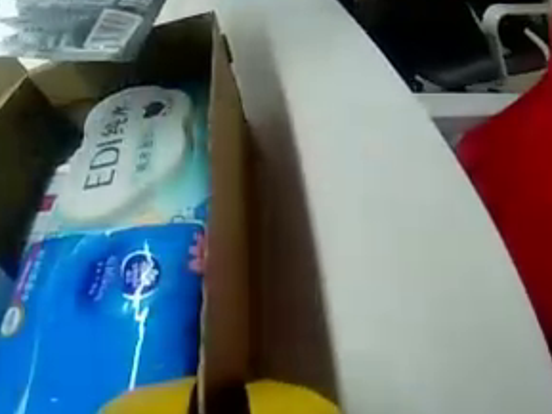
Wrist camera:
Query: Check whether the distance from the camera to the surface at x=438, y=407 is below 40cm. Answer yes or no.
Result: yes
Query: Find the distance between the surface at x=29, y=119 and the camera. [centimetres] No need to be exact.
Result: approximately 25cm
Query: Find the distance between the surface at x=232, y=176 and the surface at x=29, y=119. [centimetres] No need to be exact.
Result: approximately 17cm
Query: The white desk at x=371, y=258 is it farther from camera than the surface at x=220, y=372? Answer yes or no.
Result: yes
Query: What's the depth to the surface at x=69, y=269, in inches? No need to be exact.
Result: approximately 6in
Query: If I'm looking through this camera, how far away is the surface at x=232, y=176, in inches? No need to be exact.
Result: approximately 7in
